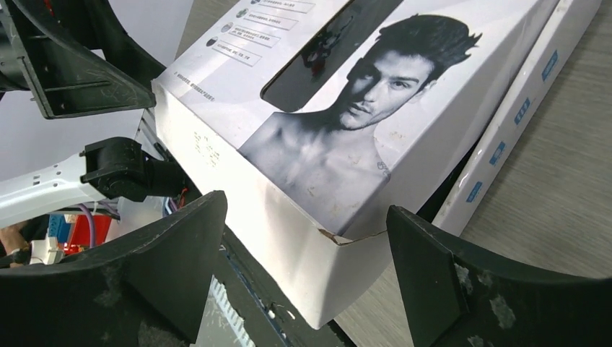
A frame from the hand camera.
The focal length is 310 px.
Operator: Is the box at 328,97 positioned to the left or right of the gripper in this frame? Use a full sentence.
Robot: In this image, the box at 328,97 sits on the gripper's right.
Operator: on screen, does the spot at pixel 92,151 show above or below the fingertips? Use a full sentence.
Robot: In the photo, the spot at pixel 92,151 is above the fingertips.
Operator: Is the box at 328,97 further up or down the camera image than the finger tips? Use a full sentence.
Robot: The box at 328,97 is further up in the camera image.
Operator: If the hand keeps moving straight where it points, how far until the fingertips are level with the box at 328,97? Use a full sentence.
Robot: The along-axis distance from the fingertips to the box at 328,97 works out to 0.066 m.
